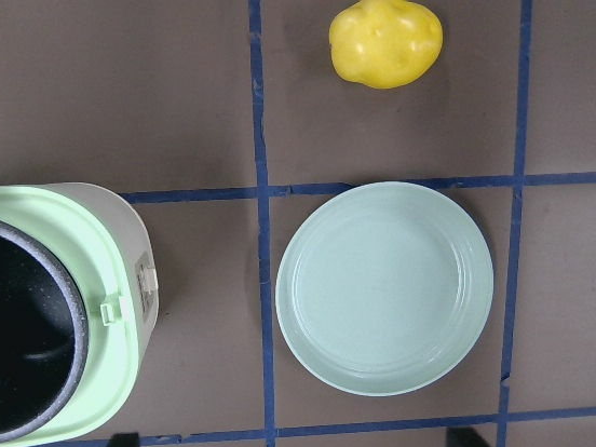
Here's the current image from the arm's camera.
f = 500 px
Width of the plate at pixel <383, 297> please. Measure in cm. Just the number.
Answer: 20
